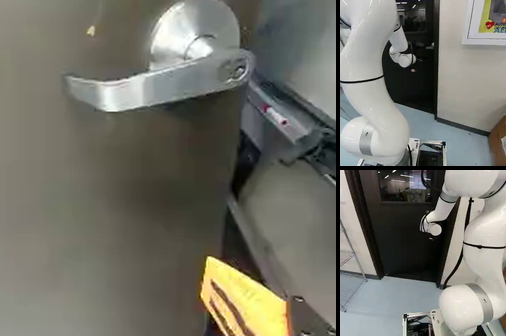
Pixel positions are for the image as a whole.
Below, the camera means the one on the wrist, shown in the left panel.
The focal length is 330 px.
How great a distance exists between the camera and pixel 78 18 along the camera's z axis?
0.831 ft

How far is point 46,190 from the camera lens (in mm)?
304

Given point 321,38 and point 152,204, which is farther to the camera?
point 321,38

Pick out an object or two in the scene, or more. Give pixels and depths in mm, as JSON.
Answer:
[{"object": "handle", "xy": [149, 89], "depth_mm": 249}]

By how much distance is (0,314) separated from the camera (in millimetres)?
348

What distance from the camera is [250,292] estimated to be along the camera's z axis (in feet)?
0.519

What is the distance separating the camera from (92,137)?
0.303 meters

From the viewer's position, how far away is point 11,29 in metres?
0.231

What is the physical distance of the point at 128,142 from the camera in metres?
0.325

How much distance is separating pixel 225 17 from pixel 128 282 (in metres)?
0.306

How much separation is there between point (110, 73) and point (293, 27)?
2.723ft

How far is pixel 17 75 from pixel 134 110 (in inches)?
4.29

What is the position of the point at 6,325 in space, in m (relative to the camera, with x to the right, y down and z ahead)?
(-0.192, 0.193, 0.360)

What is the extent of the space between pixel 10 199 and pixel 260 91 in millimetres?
924

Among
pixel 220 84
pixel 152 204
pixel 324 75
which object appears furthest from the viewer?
pixel 324 75

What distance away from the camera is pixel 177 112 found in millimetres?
335

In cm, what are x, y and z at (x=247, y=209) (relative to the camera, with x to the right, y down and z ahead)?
(30.9, 17.9, 152.2)

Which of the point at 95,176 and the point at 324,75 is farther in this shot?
the point at 324,75
